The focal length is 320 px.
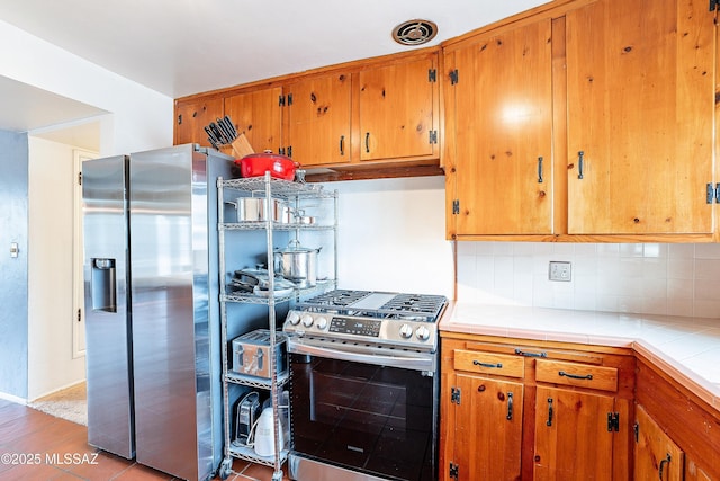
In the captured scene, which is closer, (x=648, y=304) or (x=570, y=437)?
(x=570, y=437)

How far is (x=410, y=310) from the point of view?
1.72m

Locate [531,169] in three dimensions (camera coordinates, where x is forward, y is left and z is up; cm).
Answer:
(164, -87, 36)

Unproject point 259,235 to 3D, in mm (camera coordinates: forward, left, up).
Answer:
(2123, 658, 29)

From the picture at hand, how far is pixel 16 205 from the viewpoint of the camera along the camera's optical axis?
2.60 metres

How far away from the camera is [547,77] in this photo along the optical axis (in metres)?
1.60

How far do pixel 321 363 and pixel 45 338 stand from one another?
8.36 feet

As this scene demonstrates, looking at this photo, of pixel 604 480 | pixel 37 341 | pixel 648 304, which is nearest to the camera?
pixel 604 480

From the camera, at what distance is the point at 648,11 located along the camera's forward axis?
138cm

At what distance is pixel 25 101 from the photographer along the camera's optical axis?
2006 millimetres

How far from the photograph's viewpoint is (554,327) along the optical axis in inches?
60.2

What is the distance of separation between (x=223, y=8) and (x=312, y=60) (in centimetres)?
59

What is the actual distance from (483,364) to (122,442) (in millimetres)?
2089

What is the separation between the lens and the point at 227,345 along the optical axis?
186cm

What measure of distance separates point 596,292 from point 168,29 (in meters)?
2.74

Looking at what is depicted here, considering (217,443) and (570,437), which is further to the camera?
(217,443)

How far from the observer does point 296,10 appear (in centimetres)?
158

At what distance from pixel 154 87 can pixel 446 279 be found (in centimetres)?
247

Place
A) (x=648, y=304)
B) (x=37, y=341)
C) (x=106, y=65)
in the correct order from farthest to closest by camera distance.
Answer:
(x=37, y=341), (x=106, y=65), (x=648, y=304)

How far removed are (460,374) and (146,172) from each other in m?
1.95

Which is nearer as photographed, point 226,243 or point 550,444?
point 550,444

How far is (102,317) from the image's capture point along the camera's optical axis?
75.3 inches

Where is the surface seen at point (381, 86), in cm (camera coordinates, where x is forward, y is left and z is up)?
(196, -13, 93)
